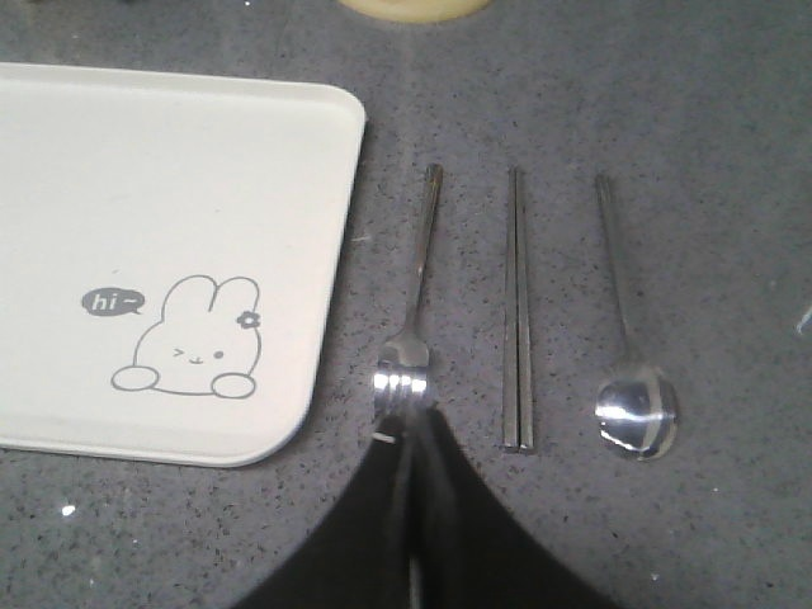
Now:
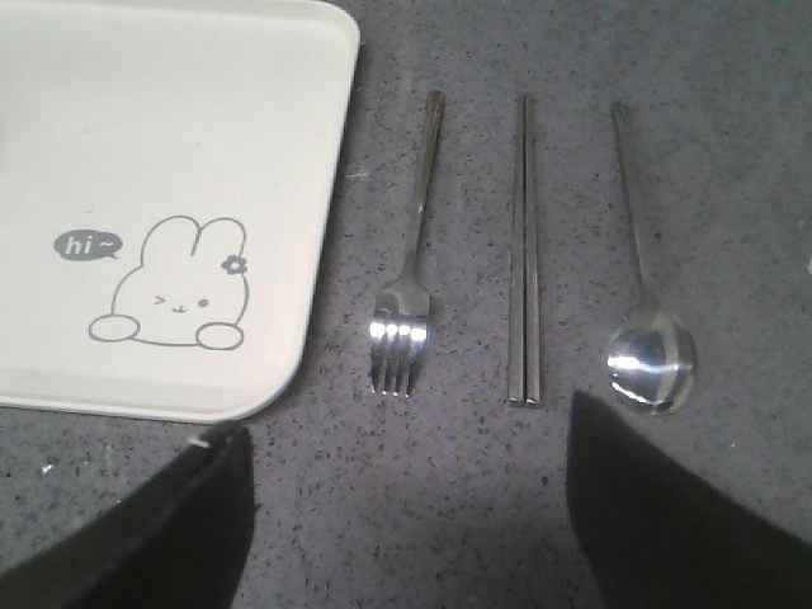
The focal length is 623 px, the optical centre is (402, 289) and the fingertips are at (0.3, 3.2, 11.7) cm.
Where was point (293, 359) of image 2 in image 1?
[302, 408]
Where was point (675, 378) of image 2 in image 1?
[659, 427]
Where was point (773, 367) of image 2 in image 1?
[751, 416]
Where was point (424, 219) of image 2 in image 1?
[424, 279]
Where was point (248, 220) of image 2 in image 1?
[261, 279]
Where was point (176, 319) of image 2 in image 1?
[194, 369]
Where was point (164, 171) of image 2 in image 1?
[185, 235]
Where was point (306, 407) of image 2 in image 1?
[313, 453]
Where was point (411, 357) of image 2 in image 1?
[412, 405]
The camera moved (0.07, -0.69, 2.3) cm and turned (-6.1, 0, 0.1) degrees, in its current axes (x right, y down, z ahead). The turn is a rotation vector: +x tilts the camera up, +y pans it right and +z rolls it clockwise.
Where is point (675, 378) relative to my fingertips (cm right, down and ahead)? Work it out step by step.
In image 1: (659, 427)
Lens distortion: small
Corrected for the turn = (659, 427) rotated by (6.1, 0, -0.1) degrees = (655, 358)
Parallax in x = 655 − 675 = -20 px
Pixels from centre = 655 − 402 = 253 px
Depth = (focal length × move right − pixels from centre × move ahead) / parallax = (623 × 0.07 − 253 × 2.3) / (-20) = (43.61 − 581.9) / (-20) = -538.29 / (-20) = 26.9 cm
Right of the camera = (x − centre x) × depth / focal length = (675 − 402) × 26.9 / 623 = 11.8 cm
Down from the camera = (y − centre y) × depth / focal length = (378 − 289) × 26.9 / 623 = 3.8 cm
Offset = (right, down, depth) − fingertips = (11.8, 3.8, 26.9) − (0.3, 3.2, 11.7) = (11.5, 0.6, 15.2) cm
Between the fingers? no
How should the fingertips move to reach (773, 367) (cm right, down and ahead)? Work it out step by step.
In image 1: (751, 416)
Lens distortion: small
Corrected for the turn = (751, 416) rotated by (6.1, 0, -0.1) degrees = (746, 348)
Parallax in x = 746 − 773 = -27 px
Pixels from centre = 746 − 402 = 344 px
Depth = (focal length × move right − pixels from centre × move ahead) / parallax = (623 × 0.07 − 344 × 2.3) / (-27) = (43.61 − 791.2) / (-27) = -747.59 / (-27) = 27.7 cm
Right of the camera ≈ 16.3 cm
Down from the camera ≈ 3.4 cm
Offset = (right, down, depth) − fingertips = (16.3, 3.4, 27.7) − (0.3, 3.2, 11.7) = (16.0, 0.2, 16.0) cm
Between the fingers? no
